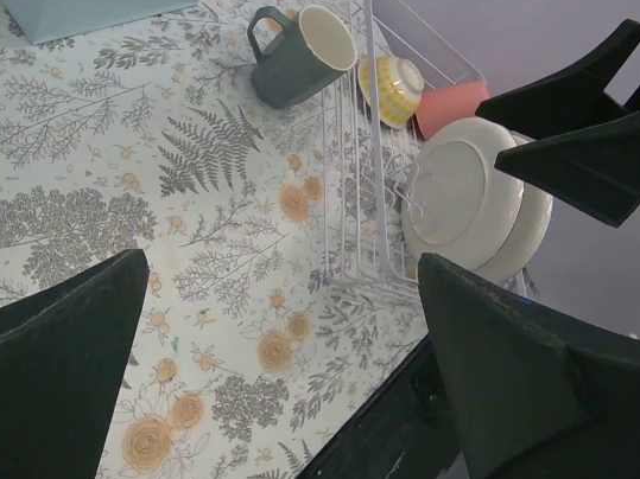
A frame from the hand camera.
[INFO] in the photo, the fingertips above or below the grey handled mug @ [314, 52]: below
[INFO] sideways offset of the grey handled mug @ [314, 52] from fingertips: 2.9 centimeters right
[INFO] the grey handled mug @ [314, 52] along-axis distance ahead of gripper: 34.9 centimeters
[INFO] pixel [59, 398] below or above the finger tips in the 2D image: below
